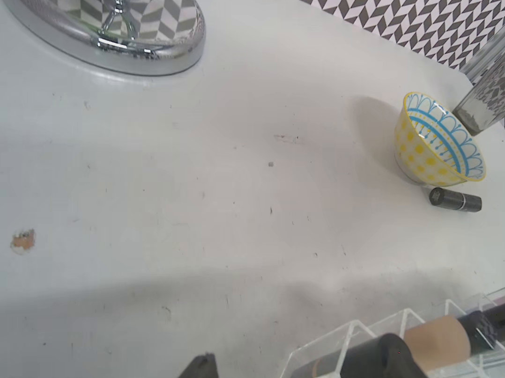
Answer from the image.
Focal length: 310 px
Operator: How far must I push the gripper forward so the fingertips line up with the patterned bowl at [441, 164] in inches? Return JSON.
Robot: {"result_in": 9.2}
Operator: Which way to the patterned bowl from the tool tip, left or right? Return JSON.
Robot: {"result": "right"}
